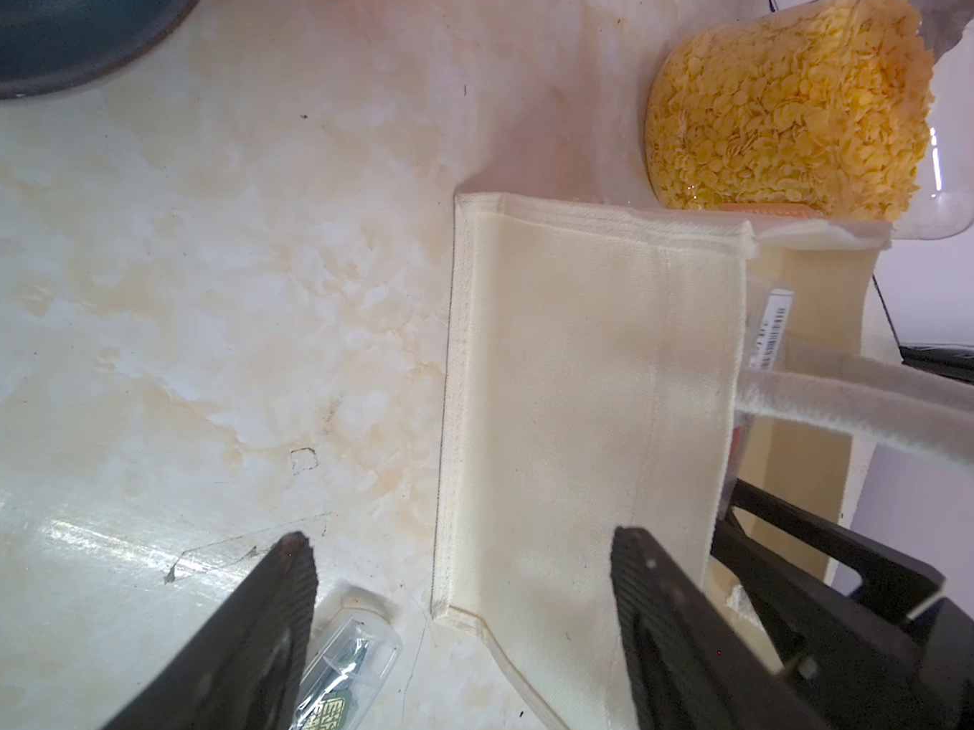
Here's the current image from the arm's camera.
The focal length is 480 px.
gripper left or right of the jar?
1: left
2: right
1
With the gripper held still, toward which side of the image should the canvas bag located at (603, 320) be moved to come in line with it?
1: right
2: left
2
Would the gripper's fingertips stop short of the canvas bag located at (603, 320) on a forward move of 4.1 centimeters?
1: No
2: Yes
2
